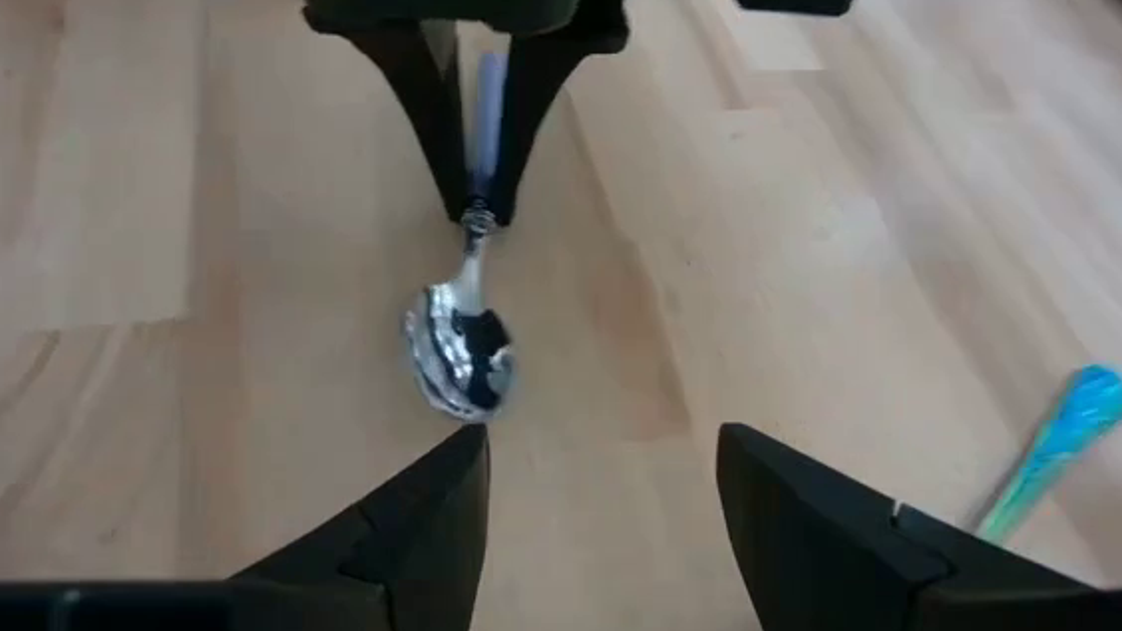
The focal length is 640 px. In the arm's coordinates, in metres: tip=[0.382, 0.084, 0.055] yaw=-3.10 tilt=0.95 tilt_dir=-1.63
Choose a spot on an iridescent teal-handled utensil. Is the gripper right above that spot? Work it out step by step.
Iridescent teal-handled utensil: at (1095, 405)
Where the gripper would land: (556, 554)
Gap right in the image ≈ 0.188 m
Gap up in the image ≈ 0.057 m
Image right, in the arm's axes = (cos(yaw), sin(yaw)) = (cos(-3.10), sin(-3.10)) = (-0.999, -0.042)
Image up, in the arm's axes = (-sin(yaw), cos(yaw)) = (0.042, -0.999)
Move = gap right × image right + gap up × image up = 0.188 × (-0.999, -0.042) + 0.057 × (0.042, -0.999) = (-0.185, -0.065) m
New position = tip + move = (0.382, 0.084) + (-0.185, -0.065) = (0.197, 0.019) m
Length of the move = √((-0.185)² + (-0.065)²) = 0.196 m
Lined up (within 0.02 m)? 0.196 ≥ 0.02, so no
